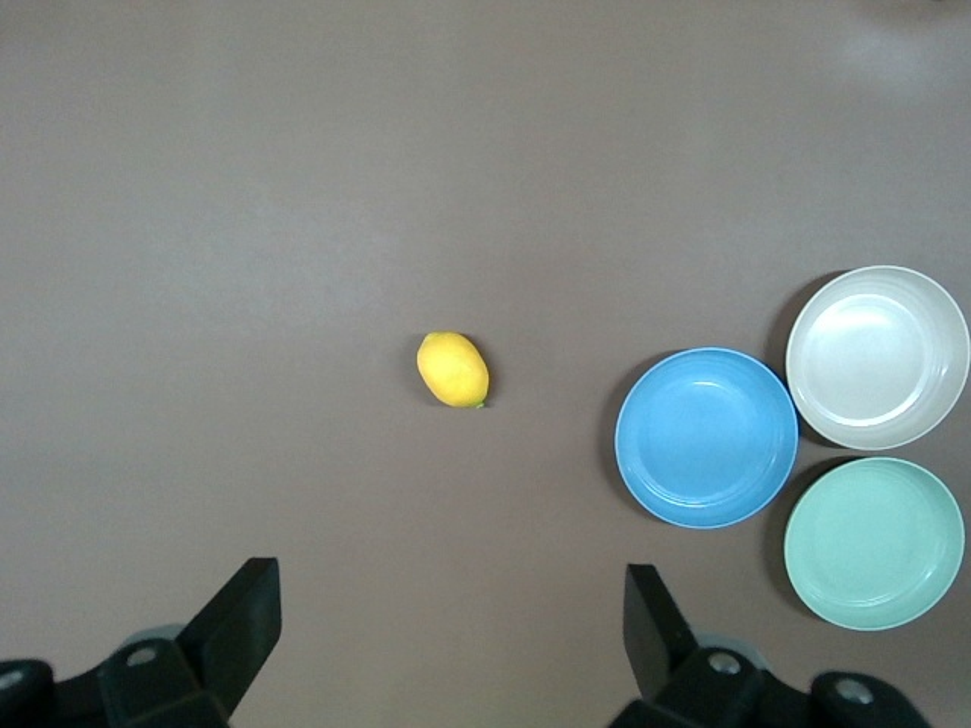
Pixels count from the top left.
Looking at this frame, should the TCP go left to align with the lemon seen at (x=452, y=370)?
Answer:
yep
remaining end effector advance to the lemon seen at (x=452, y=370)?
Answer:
42.8 centimeters
